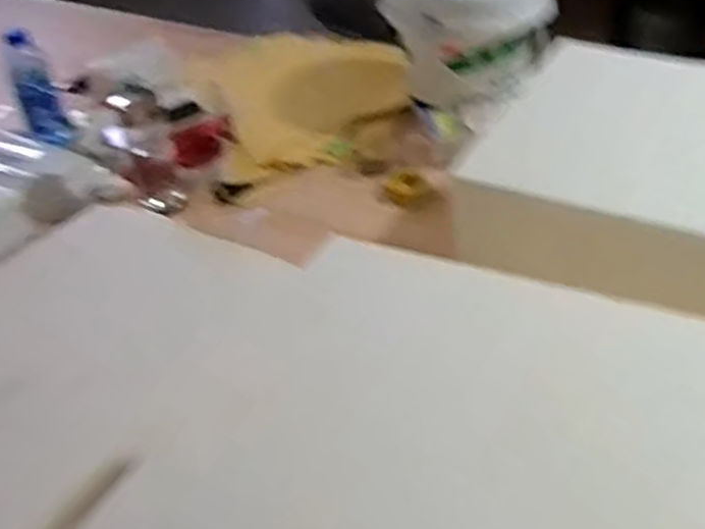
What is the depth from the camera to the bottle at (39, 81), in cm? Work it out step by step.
Opposite edges: (12, 28), (56, 145)
Actual size parallel to the image plane ≈ 21.7 cm
Size in pixels = √((56 − 12)² + (145 − 28)²) = 125 px
Focal length ≈ 800 px
Depth = focal length × actual size ÷ size in pixels = 800 × 21.7 ÷ 125 = 138.9 cm
